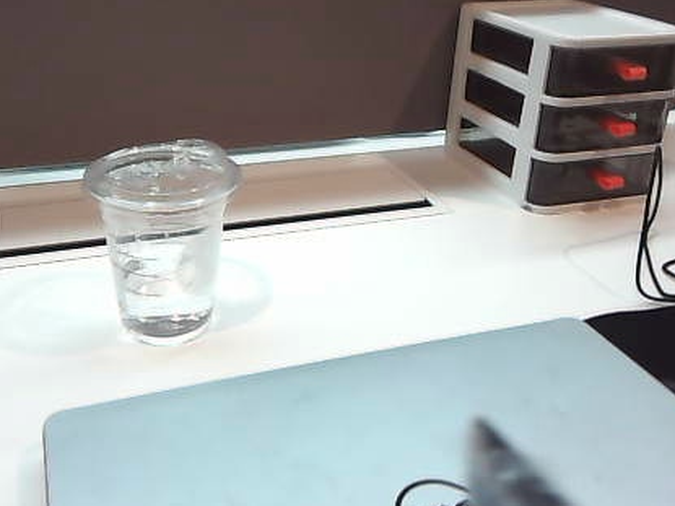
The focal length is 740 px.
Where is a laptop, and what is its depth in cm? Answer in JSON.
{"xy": [376, 444], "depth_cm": 35.7}
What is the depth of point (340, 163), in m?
0.760
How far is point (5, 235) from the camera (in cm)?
59.8
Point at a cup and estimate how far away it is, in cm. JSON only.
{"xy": [161, 239], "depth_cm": 42.7}
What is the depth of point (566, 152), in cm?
63.2
